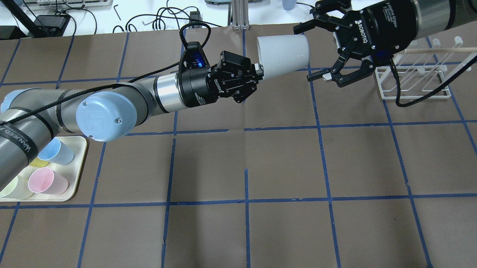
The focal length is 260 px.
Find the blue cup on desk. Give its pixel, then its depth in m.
(287, 5), 1.180 m
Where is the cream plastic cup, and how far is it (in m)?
(20, 189), 0.778 m
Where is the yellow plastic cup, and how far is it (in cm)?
(37, 162), 83.7 cm
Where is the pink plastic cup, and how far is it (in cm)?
(42, 179), 80.5 cm
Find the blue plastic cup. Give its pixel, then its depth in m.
(57, 152), 0.806 m
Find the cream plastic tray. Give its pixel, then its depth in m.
(72, 171), 0.851 m
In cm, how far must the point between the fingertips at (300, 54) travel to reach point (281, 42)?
4.5
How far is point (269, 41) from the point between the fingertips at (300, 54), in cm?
6.4
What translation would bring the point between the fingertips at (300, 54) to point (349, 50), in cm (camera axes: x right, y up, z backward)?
6.9, -0.7, 4.0
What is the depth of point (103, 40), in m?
1.093
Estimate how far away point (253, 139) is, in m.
0.868
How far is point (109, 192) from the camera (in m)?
0.821
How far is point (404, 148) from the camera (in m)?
0.829
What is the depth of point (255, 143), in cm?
86.3
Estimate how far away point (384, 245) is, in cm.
71.8
